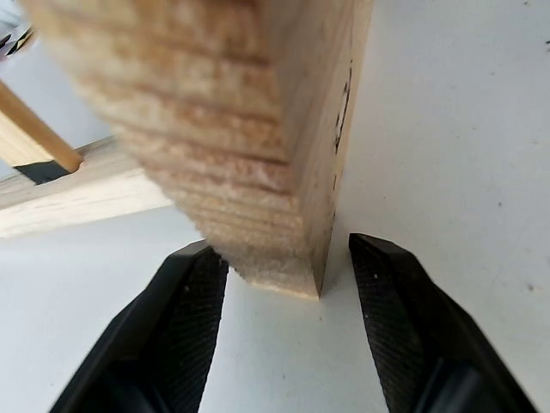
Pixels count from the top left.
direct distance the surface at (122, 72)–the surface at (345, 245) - 0.09 metres.
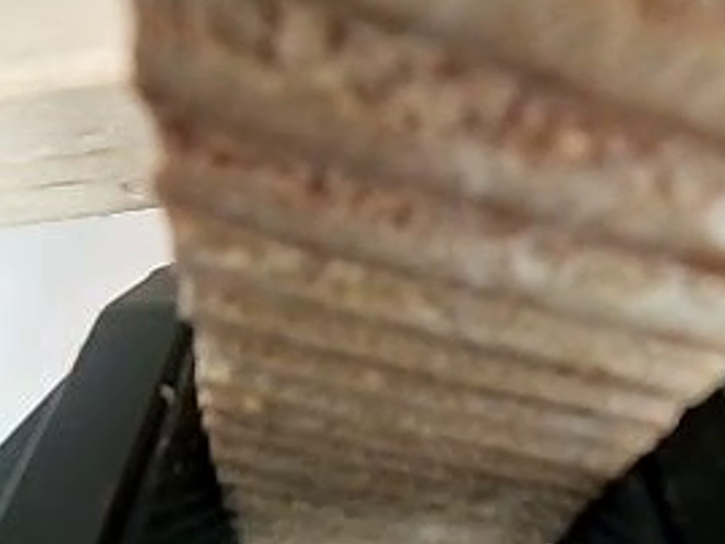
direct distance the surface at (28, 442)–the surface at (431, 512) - 0.03 metres.
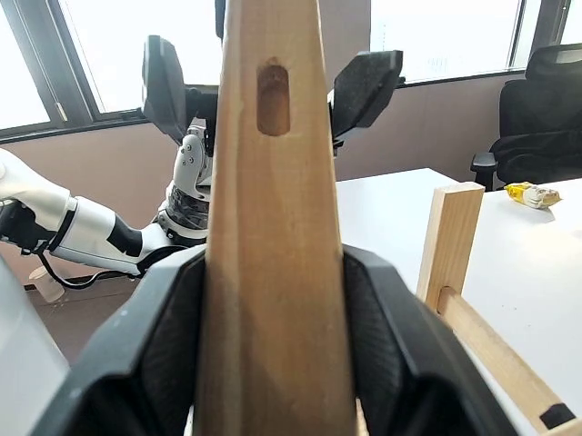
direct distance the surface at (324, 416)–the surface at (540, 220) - 0.75 metres.
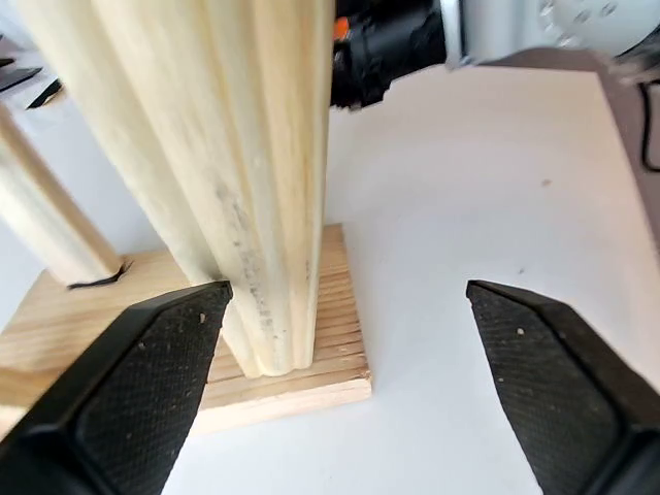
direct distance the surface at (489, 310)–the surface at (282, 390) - 0.13 metres.
